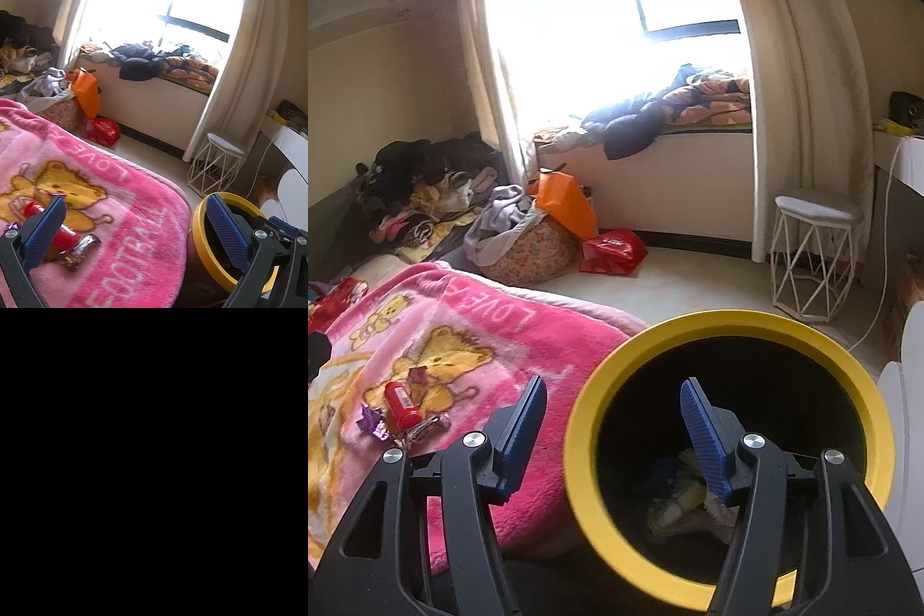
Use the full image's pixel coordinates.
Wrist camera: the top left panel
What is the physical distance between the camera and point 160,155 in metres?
1.581

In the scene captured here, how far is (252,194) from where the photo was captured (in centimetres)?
116.0

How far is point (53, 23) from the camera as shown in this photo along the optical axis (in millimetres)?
1296

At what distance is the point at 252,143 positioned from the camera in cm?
127.3

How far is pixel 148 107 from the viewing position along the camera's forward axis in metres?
1.524

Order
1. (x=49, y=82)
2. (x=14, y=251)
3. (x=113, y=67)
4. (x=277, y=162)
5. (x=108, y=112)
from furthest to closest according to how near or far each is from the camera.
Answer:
(x=108, y=112) → (x=113, y=67) → (x=277, y=162) → (x=49, y=82) → (x=14, y=251)

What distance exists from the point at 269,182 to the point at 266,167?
9.15 inches

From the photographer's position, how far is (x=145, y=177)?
0.405 m

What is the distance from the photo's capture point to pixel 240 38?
0.920 metres

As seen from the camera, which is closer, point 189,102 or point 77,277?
point 77,277

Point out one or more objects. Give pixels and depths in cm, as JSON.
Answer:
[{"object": "dark snack wrapper", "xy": [81, 250], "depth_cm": 18.9}]

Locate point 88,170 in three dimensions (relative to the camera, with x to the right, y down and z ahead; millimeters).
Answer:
(-142, 36, 356)

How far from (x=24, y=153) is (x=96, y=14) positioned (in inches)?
80.50

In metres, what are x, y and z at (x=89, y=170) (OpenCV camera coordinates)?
(-0.139, 0.036, 0.358)

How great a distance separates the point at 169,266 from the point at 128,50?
1667 mm

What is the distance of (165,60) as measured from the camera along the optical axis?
52.22 inches

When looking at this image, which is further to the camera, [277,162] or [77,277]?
[277,162]

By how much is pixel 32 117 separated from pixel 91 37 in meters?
1.828
